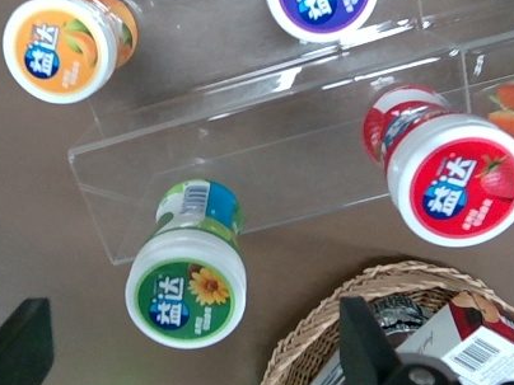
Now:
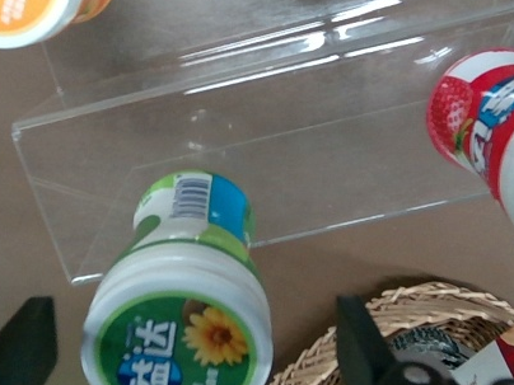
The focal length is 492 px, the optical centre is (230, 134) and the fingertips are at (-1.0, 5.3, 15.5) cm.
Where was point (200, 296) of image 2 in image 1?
[198, 261]
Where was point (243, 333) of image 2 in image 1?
[225, 284]
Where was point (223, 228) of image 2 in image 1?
[216, 219]
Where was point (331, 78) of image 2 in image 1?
[293, 109]
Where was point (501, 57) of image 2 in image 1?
[407, 94]
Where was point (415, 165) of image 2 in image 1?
[357, 170]
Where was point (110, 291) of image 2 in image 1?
[142, 260]
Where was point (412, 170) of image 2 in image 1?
[356, 174]
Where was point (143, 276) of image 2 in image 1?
[162, 250]
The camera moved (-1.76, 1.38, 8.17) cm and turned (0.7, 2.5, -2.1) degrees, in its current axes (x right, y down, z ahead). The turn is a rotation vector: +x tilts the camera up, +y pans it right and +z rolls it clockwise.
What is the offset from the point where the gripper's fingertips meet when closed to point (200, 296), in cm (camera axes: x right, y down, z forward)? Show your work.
Same point in image 1: (198, 261)
Lens distortion: small
Without the rotation = (198, 261) rotated by (-0.7, -2.5, 2.1) degrees = (171, 266)
Parallax in y = 266 - 296 = -30 px
Pixels from centre = 266 - 134 = 132 px
Depth = (focal length · move down - pixels from centre · move ahead) / parallax = (492 · 1.38 - 132 · 8.17) / (-30) = (678.96 - 1078.44) / (-30) = -399.48 / (-30) = 13.3 cm
Right of the camera = (x - centre x) · depth / focal length = (200 - 230) · 13.3 / 492 = -0.8 cm
Down from the camera = (y - centre y) · depth / focal length = (296 - 134) · 13.3 / 492 = 4.4 cm
From the fingertips = (right, down, depth) - fingertips = (-0.8, 4.4, 13.3) - (-1.0, 5.3, 15.5) = (0.2, -0.9, -2.2) cm
Would closing now pinch that exact spot? maybe
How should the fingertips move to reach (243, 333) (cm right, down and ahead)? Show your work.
Same point in image 1: (225, 284)
Lens distortion: small
Without the rotation = (225, 284) rotated by (-0.7, -2.5, 2.1) degrees = (198, 290)
Parallax in x = 198 - 243 = -45 px
Pixels from centre = 198 - 230 = -32 px
Depth = (focal length · move right - pixels from centre · move ahead) / parallax = (492 · (-1.76) - (-32) · 8.17) / (-45) = (-865.92 - (-261.44)) / (-45) = -604.48 / (-45) = 13.4 cm
Right of the camera = (x - centre x) · depth / focal length = (243 - 230) · 13.4 / 492 = 0.4 cm
Down from the camera = (y - centre y) · depth / focal length = (333 - 134) · 13.4 / 492 = 5.4 cm
From the fingertips = (right, down, depth) - fingertips = (0.4, 5.4, 13.4) - (-1.0, 5.3, 15.5) = (1.4, 0.1, -2.1) cm
Would closing now pinch that exact spot? yes
